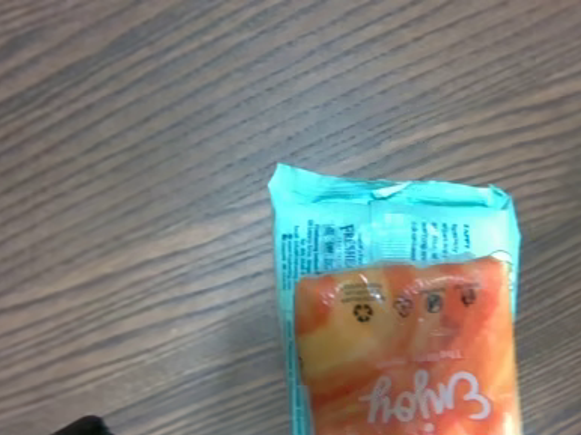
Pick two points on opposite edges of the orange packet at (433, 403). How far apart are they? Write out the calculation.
Physical span ≈ 5.0 cm
Opposite edges: (310, 411), (516, 398)
Apparent span = sqrt((516 - 310)^2 + (411 - 398)^2) = 206 px
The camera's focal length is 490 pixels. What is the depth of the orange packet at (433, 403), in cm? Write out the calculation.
Depth = focal length * physical span / apparent span = 490 * 5.0 / 206 = 11.9 cm
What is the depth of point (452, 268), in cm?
11.9
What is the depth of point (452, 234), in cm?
14.1
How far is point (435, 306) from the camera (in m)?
0.116
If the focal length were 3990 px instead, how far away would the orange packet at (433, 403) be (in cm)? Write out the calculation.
Depth = focal length * physical span / apparent span = 3990 * 5.0 / 206 = 96.8 cm
